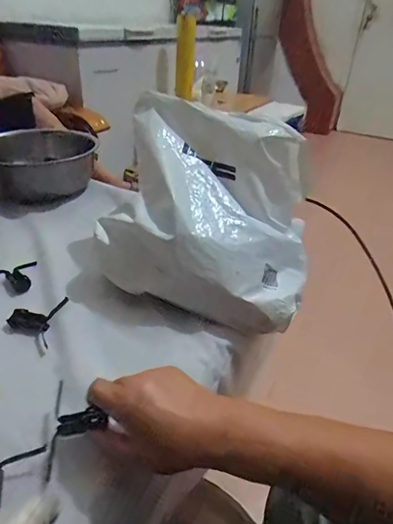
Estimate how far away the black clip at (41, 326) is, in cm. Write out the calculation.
Edge pixels: (67, 297), (45, 348)
Real size ≈ 6.6 cm
Size in the image = sqrt((67 - 45)^2 + (348 - 297)^2) = 56 px
Focal length ≈ 380 px
Distance from the camera = focal length * real size / size in the image = 380 * 6.6 / 56 = 44.8 cm
